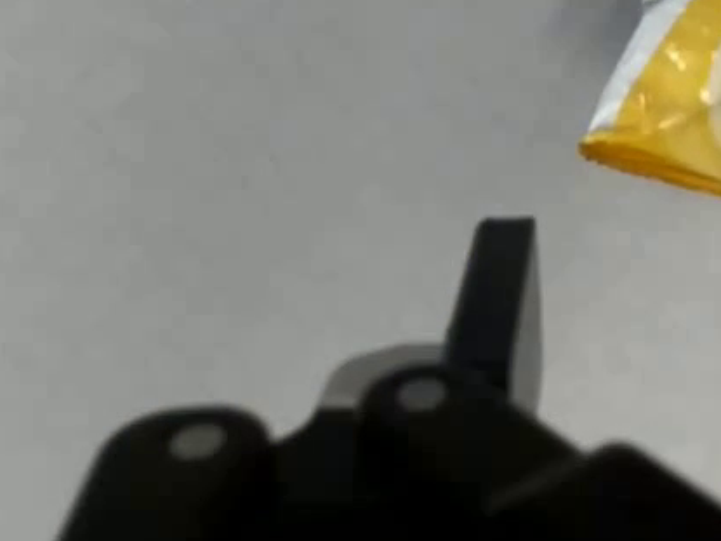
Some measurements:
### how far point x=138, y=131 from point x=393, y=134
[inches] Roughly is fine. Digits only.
2

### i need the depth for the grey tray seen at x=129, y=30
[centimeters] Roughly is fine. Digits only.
25

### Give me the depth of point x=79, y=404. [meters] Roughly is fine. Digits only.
0.28

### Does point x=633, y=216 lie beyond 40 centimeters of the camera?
no

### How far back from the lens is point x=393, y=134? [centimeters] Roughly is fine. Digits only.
25

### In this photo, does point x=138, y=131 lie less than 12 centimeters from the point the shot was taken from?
no

